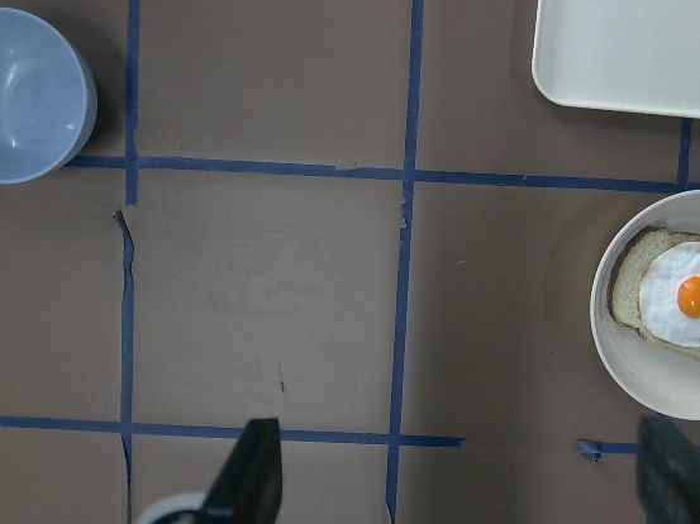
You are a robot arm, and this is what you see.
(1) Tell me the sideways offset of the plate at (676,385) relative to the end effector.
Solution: Right: 22.6 centimeters
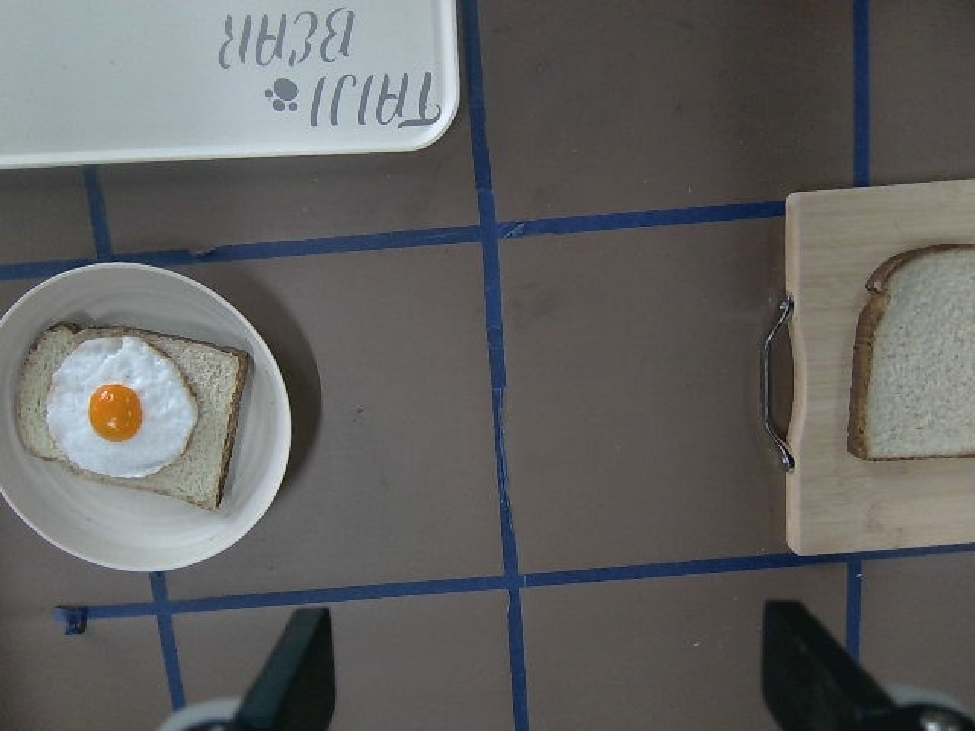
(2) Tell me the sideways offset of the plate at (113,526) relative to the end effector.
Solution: Left: 26.5 centimeters
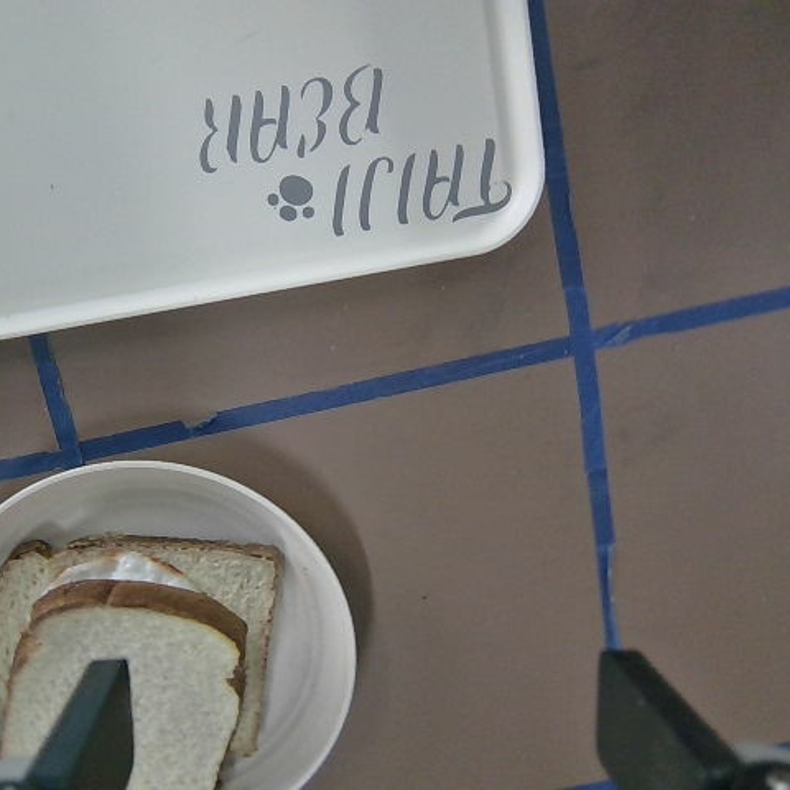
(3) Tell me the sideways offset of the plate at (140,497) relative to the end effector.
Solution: Left: 8.9 centimeters
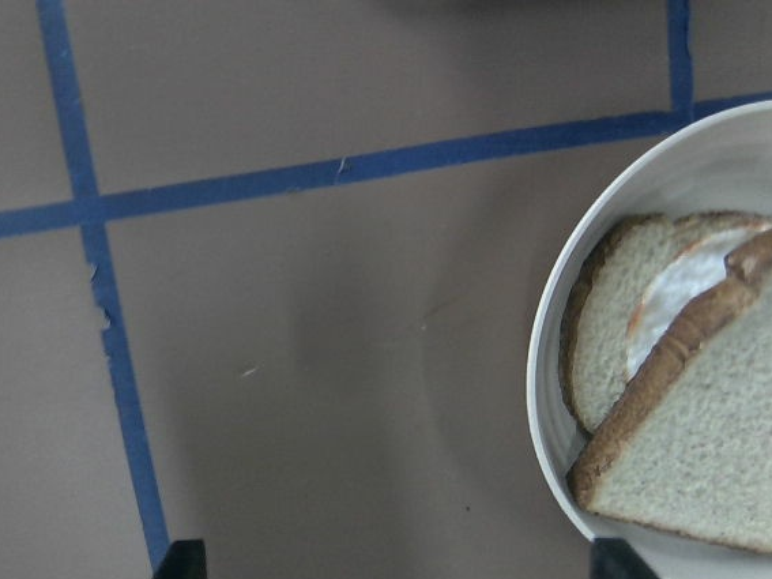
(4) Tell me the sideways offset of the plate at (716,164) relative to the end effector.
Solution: Right: 13.5 centimeters
